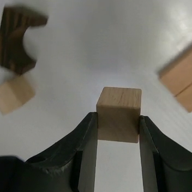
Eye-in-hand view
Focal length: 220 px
The distance from the camera to pixel (177, 141) is 24.1 centimetres.
The camera is separated from the tan cube located at (119, 112) by 14.0 centimetres.
The difference in camera distance, pixel (183, 119) minus pixel (191, 61), is 3.9 centimetres.
The distance between the lens and pixel (164, 119) is 23.3 centimetres.
